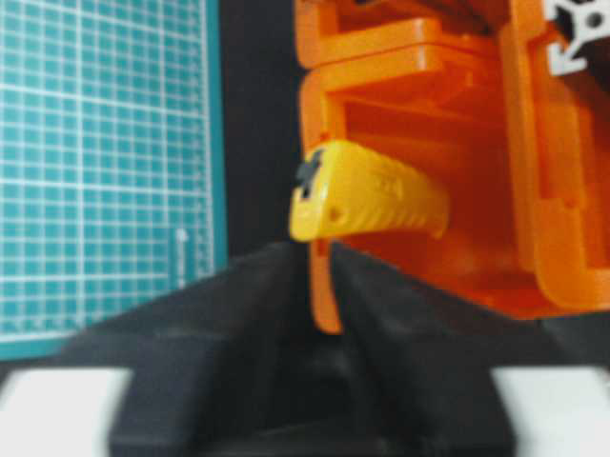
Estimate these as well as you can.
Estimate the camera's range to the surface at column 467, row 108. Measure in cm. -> Roughly 26.9 cm.
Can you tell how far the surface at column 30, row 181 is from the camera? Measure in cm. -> Roughly 30.9 cm.
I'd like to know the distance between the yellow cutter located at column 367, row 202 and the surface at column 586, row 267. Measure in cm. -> Roughly 8.5 cm.
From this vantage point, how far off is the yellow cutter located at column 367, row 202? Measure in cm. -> Roughly 22.6 cm.
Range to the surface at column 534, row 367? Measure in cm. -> Roughly 8.9 cm.
